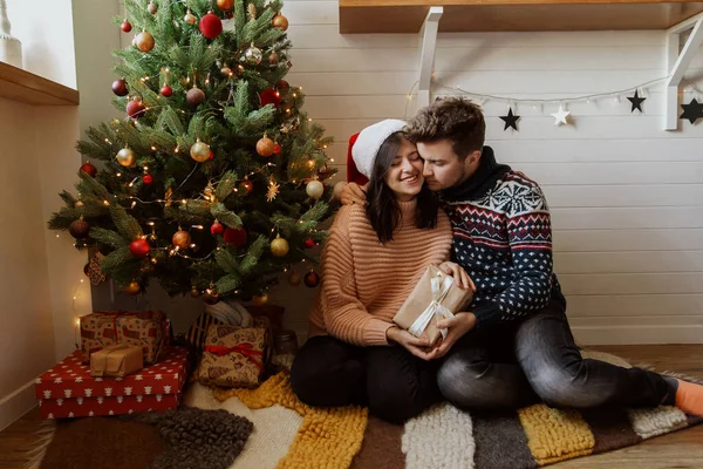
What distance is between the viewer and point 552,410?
4.75ft

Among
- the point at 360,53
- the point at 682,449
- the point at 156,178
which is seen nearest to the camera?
the point at 682,449

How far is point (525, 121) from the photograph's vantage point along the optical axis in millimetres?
2035

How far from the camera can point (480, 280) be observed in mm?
1590

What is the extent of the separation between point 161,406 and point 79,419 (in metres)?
0.21

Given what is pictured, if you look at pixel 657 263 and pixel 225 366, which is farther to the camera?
pixel 657 263

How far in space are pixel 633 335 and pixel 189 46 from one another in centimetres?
184

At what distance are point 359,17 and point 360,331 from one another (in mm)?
1000

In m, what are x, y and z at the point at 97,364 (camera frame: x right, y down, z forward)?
(-0.65, 0.33, 1.46)

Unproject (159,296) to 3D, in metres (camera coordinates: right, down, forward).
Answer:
(-0.71, 0.23, 2.11)

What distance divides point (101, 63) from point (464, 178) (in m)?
1.22

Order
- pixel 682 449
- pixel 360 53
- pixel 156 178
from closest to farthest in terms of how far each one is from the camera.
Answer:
pixel 682 449
pixel 156 178
pixel 360 53

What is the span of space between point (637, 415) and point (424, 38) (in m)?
1.26

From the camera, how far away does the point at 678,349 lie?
2.05 m

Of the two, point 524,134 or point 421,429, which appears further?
point 524,134

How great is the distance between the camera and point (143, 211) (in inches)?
62.7

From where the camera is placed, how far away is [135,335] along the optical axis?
1569 mm

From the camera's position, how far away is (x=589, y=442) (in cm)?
132

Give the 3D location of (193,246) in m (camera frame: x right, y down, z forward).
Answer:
(-0.43, 0.03, 1.55)

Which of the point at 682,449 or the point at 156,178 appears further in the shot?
the point at 156,178

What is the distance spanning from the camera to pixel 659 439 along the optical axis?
4.48 ft

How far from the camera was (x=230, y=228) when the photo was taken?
4.89 feet

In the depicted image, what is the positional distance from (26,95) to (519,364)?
150 cm
